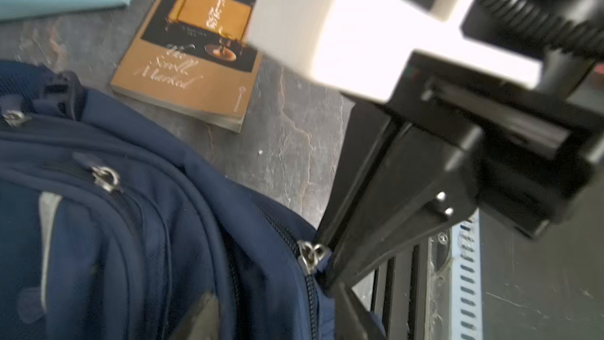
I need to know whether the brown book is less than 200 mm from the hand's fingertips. No.
